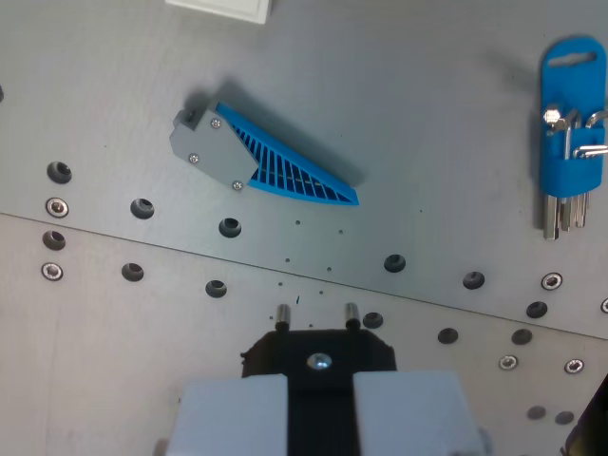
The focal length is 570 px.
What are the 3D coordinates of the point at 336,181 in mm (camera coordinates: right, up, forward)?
(23, 44, 431)

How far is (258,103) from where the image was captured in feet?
1.37

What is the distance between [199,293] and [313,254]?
0.10 metres

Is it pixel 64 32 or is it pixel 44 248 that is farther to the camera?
pixel 44 248

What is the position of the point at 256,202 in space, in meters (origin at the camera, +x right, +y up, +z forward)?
(-0.039, 0.030, 0.455)

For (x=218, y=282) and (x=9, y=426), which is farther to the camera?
(x=9, y=426)

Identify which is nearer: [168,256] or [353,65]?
[353,65]

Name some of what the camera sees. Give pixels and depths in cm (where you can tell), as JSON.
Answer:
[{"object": "metal plate", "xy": [418, 114], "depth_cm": 42.4}, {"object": "white socket", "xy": [223, 8]}]

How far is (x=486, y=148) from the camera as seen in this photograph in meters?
0.44

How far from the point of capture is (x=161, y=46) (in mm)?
401

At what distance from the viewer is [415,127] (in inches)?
16.86

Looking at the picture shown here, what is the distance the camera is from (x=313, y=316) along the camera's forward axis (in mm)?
505

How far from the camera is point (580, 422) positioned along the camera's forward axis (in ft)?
1.97

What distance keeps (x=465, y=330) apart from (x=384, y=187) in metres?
0.16

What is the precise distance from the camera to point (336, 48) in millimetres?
402

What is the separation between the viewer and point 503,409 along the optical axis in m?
0.56

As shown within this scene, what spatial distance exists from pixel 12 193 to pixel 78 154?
0.211 feet

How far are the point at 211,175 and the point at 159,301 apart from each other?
0.15 m
